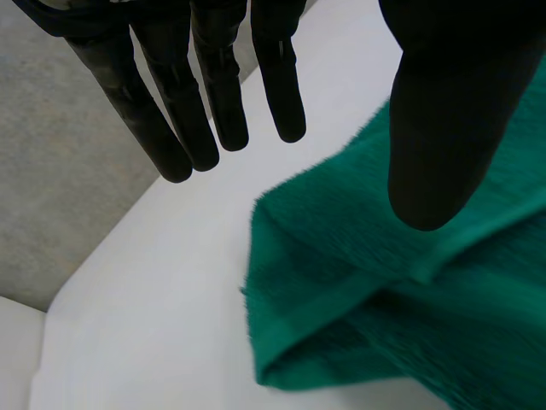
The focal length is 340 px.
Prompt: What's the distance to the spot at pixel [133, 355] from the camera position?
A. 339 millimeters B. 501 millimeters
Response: A.

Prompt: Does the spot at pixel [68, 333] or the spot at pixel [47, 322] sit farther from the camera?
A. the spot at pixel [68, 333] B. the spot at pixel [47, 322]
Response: B.

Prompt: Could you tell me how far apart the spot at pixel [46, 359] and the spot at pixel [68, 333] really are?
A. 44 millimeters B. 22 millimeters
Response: A.

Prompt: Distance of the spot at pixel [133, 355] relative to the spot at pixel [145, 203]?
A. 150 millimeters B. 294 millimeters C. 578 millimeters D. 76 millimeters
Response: B.

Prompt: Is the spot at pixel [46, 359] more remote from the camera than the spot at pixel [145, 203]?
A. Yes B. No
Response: B.

